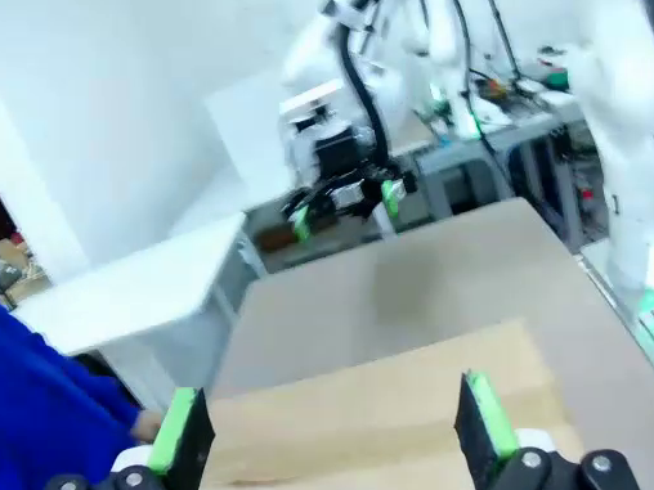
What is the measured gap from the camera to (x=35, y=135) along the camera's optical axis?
1.602 metres

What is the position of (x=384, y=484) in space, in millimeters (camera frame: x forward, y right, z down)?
(326, 46, 183)

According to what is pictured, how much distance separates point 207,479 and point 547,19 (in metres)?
3.128

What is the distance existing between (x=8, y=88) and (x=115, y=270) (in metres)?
0.906

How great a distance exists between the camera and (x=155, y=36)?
2.605 metres

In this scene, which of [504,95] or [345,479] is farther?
[504,95]

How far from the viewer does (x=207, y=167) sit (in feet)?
9.423

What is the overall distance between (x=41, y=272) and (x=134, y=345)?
1.830 feet

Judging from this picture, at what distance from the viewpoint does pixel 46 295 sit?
1.538 meters

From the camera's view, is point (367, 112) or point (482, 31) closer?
point (367, 112)

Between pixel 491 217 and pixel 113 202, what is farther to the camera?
pixel 113 202

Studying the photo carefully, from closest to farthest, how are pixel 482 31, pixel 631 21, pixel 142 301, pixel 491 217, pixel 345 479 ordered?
pixel 345 479 → pixel 631 21 → pixel 491 217 → pixel 142 301 → pixel 482 31

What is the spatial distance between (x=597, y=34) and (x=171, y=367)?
2015 mm

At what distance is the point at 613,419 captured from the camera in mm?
388

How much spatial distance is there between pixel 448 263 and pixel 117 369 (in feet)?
5.746

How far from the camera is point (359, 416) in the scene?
404 millimetres

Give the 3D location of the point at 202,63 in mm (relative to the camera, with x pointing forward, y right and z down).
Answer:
(2695, -761, -1135)

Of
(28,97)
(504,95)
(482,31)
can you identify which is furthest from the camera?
(482,31)

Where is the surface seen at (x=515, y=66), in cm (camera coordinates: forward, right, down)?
(194.0, 88.0, -82.2)

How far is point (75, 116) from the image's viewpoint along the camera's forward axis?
1842mm

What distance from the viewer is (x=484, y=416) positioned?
113mm

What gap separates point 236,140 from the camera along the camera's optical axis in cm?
190.2

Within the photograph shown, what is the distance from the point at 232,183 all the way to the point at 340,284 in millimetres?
1424
